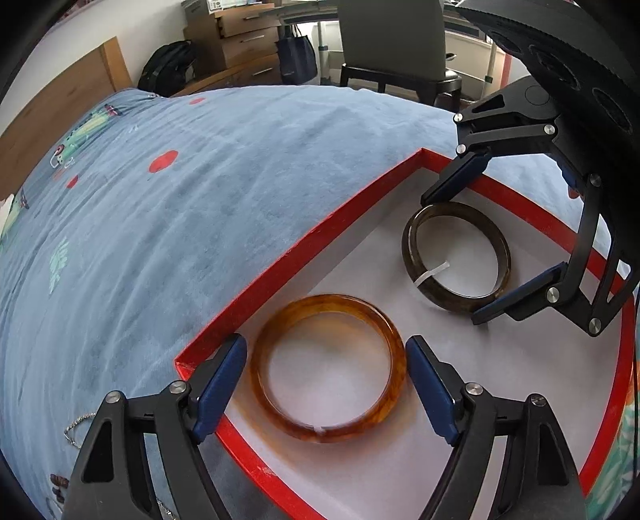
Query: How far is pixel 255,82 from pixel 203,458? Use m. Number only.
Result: 1.726
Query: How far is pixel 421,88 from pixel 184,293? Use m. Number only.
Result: 0.915
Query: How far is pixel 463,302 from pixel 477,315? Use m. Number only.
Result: 0.011
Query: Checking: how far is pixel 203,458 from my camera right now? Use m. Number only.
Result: 0.081
